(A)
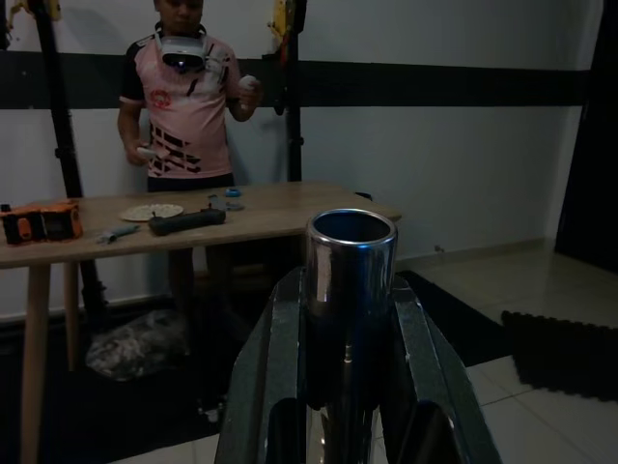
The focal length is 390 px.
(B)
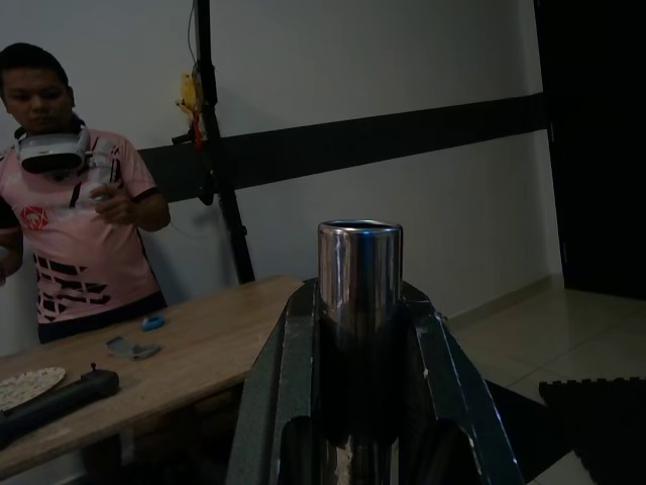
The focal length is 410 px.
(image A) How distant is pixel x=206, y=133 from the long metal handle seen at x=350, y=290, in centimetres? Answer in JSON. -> {"answer_cm": 128.3}
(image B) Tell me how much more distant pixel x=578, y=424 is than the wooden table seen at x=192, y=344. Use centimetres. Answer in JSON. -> {"answer_cm": 39.3}
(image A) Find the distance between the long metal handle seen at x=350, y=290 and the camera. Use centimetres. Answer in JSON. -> {"answer_cm": 7.4}
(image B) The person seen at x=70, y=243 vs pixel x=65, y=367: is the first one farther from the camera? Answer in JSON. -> {"answer": true}
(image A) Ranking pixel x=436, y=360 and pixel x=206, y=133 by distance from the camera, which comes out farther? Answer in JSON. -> {"answer": "pixel x=206, y=133"}
